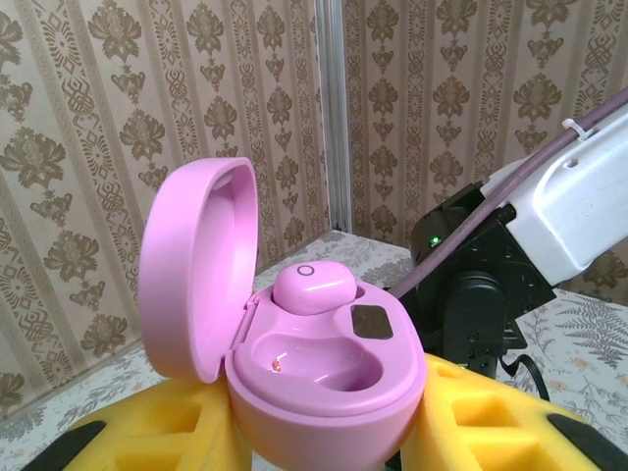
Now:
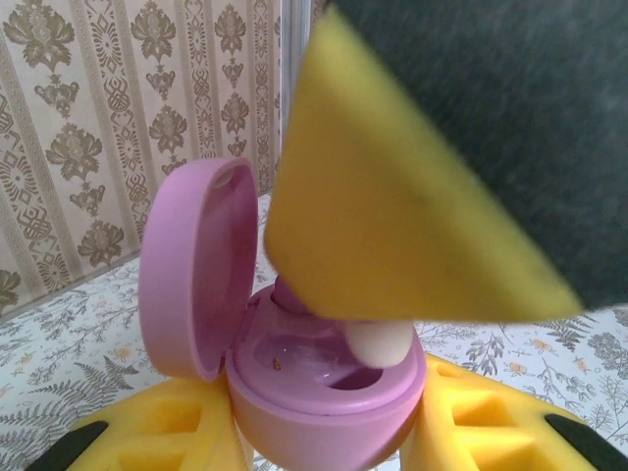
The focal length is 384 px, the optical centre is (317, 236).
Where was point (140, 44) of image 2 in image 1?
[211, 129]
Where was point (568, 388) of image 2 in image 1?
[610, 402]
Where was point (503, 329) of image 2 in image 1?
[544, 349]
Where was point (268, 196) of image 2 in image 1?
[320, 241]
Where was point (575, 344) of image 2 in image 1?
[617, 362]
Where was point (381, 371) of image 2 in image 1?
moved
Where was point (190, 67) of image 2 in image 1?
[249, 140]
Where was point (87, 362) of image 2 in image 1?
hidden
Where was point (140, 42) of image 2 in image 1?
[211, 128]
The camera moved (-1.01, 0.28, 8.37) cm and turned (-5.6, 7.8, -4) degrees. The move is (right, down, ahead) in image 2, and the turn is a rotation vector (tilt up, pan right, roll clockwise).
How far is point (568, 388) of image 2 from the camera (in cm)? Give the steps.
Match in image 1: (610, 402)
Lens distortion: small
Corrected for the turn = (610, 402) rotated by (5.6, -7.8, 4) degrees = (517, 363)
Shift in x = 517 - 568 = -51 px
Pixels from centre = 517 - 317 = 200 px
Depth = (focal length * move right - pixels from centre * move ahead) / shift = (384 * (-1.01) - 200 * 8.37) / (-51) = (-387.84 - 1674) / (-51) = -2061.84 / (-51) = 40.4 cm
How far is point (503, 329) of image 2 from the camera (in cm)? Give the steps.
Match in image 1: (544, 349)
Lens distortion: small
Corrected for the turn = (544, 349) rotated by (5.6, -7.8, 4) degrees = (468, 316)
Shift in x = 468 - 503 = -35 px
Pixels from centre = 468 - 317 = 151 px
Depth = (focal length * move right - pixels from centre * move ahead) / shift = (384 * (-1.01) - 151 * 8.37) / (-35) = (-387.84 - 1263.87) / (-35) = -1651.71 / (-35) = 47.2 cm
